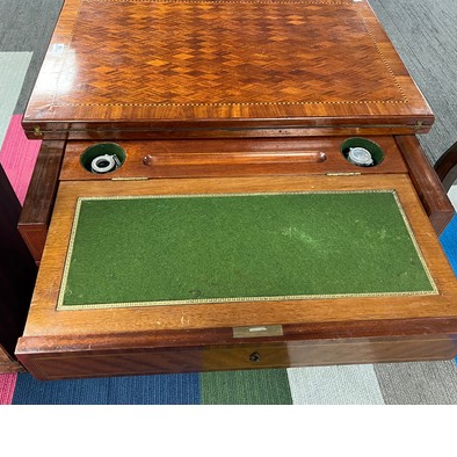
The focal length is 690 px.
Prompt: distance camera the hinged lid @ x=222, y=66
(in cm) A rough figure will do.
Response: 119 centimeters

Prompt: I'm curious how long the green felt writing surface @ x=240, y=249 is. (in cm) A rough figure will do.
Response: 48 centimeters

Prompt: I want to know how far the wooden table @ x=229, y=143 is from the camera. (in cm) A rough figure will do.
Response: 111 centimeters

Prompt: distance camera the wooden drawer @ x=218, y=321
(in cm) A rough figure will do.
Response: 89 centimeters

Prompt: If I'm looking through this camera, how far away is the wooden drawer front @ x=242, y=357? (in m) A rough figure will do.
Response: 0.93 meters

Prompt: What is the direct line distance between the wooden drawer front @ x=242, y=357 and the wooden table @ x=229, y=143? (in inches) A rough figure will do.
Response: 14 inches

